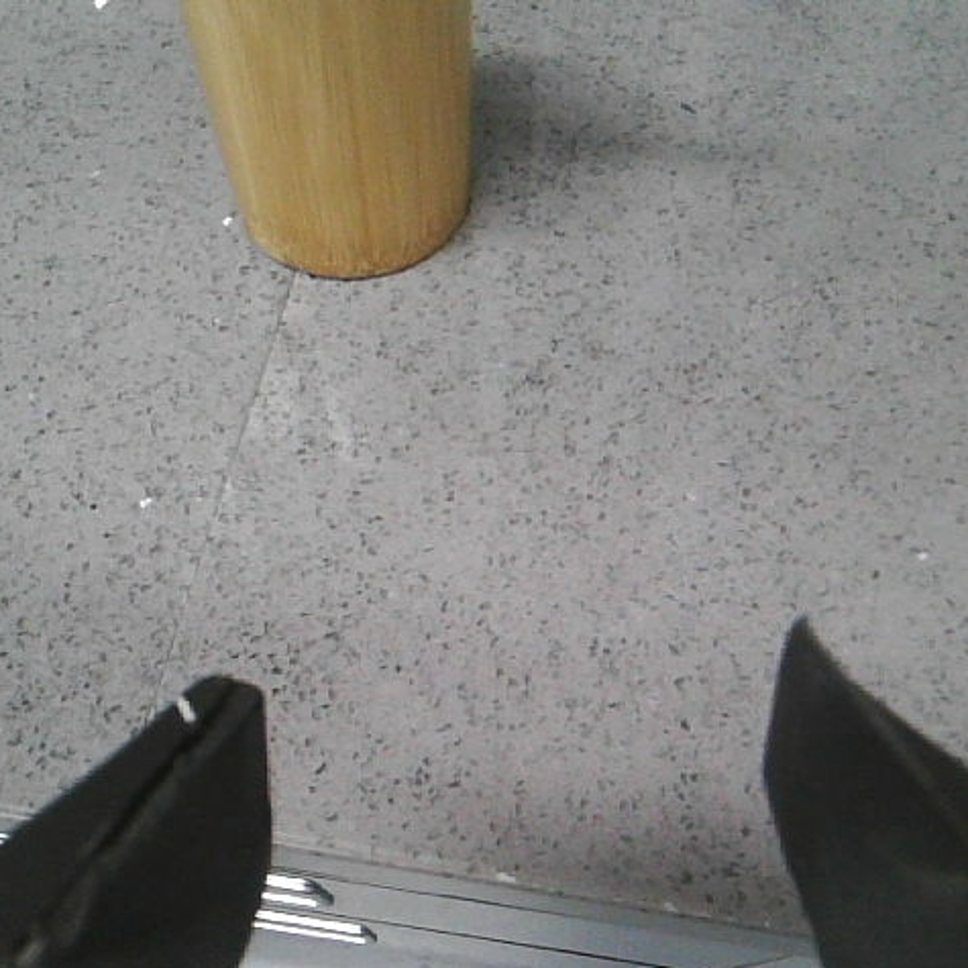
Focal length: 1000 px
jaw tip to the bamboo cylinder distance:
8.1 inches
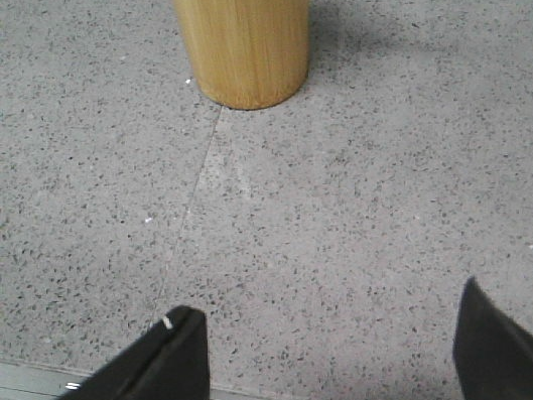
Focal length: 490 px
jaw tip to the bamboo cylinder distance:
8.1 inches
